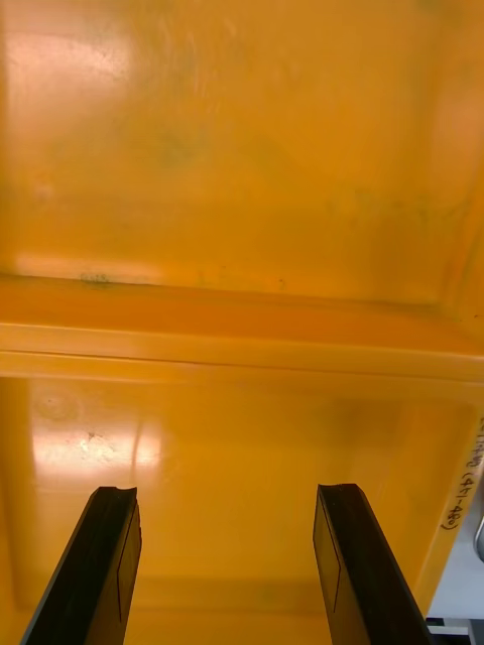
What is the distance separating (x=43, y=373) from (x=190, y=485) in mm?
163

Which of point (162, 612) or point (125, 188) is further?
point (162, 612)

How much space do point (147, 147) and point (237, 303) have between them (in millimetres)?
105

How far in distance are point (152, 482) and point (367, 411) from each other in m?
0.17

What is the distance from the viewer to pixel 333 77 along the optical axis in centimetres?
21.7

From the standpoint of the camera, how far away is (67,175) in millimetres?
230

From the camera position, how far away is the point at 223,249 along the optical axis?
0.815 ft

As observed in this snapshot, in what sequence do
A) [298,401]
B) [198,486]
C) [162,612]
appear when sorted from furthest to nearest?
[162,612] > [198,486] > [298,401]

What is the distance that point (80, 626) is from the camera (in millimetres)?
66

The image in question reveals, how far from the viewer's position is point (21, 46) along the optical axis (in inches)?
8.13

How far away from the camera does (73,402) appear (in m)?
0.28

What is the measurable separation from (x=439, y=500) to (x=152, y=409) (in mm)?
197

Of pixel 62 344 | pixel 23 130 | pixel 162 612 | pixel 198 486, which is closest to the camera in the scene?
pixel 62 344

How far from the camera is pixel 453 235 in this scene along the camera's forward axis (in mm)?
250

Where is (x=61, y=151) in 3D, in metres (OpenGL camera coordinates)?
(-0.098, 0.092, -0.225)

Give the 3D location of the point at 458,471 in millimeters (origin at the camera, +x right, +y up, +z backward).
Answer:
(134, -94, -232)

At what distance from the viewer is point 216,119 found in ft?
0.73

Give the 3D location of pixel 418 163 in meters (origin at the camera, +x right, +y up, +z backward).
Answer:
(0.111, 0.089, -0.235)

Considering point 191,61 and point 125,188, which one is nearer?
point 191,61

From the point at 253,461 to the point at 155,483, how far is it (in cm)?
7.9

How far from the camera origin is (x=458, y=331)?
0.23 meters

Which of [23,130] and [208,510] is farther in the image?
[208,510]
